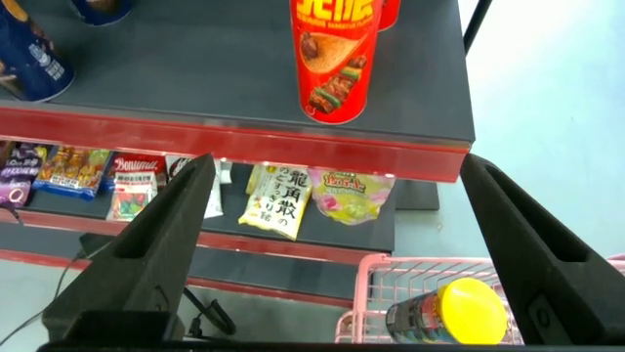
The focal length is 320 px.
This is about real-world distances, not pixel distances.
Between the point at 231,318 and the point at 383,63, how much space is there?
1011mm

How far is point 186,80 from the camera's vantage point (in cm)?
34.0

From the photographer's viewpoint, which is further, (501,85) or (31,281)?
(501,85)

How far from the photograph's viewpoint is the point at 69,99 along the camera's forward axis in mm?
338

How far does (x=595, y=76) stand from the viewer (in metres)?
1.56

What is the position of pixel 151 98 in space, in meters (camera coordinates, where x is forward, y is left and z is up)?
(0.332, 0.163, 0.084)

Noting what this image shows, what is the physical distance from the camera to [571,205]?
4.151 ft

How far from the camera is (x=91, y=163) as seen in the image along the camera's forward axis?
76.2cm

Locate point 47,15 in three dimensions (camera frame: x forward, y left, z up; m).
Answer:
(0.418, 0.339, 0.213)

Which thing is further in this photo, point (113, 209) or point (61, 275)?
point (61, 275)

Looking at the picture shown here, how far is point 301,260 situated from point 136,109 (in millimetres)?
785

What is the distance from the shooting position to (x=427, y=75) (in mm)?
319

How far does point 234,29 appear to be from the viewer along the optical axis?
377mm

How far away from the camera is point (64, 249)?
1108 mm

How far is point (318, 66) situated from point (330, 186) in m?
0.40

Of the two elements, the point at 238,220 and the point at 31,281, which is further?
the point at 31,281

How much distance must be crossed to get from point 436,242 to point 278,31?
1027 millimetres
